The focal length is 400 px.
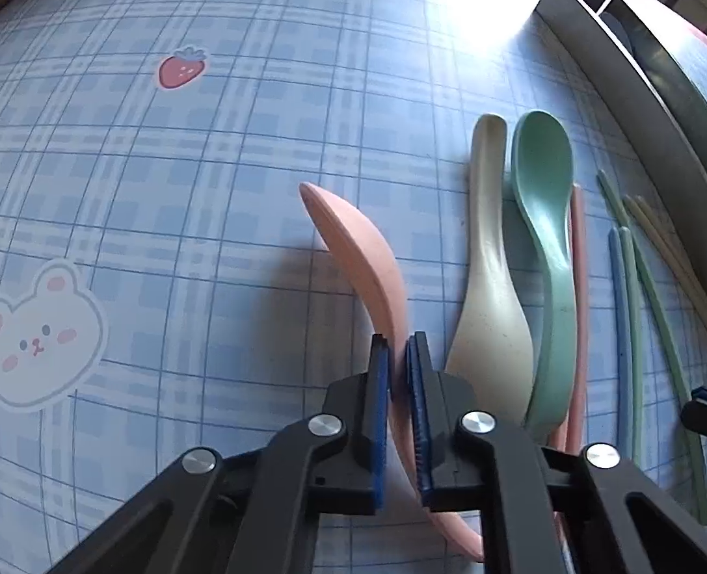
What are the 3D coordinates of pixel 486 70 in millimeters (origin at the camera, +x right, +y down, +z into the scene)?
(76, -126, 201)

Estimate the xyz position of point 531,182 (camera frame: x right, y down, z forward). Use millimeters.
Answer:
(80, -47, 164)

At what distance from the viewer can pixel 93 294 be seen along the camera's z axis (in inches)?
5.13

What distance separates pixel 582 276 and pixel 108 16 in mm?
305

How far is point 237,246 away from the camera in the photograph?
0.479 ft

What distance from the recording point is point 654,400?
0.510 feet

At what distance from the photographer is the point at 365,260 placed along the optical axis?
0.124 meters

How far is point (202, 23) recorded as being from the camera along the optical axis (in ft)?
0.581

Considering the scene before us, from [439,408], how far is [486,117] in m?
0.140

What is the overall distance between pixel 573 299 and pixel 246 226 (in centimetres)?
13.1

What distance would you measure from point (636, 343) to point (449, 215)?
0.114m

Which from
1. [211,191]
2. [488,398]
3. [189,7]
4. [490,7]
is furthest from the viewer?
[490,7]

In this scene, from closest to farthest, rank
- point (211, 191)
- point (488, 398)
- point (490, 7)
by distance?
point (488, 398)
point (211, 191)
point (490, 7)

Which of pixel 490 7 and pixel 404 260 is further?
pixel 490 7

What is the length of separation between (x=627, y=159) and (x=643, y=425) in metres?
0.164

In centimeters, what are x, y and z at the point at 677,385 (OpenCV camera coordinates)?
(17.1, 5.9, 15.9)

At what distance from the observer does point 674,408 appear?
15.6 cm

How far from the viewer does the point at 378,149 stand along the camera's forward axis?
6.67 inches

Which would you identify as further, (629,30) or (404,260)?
(629,30)

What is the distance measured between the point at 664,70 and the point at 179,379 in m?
0.381

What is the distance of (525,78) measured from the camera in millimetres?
205

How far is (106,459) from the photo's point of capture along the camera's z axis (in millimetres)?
114

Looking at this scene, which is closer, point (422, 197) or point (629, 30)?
point (422, 197)
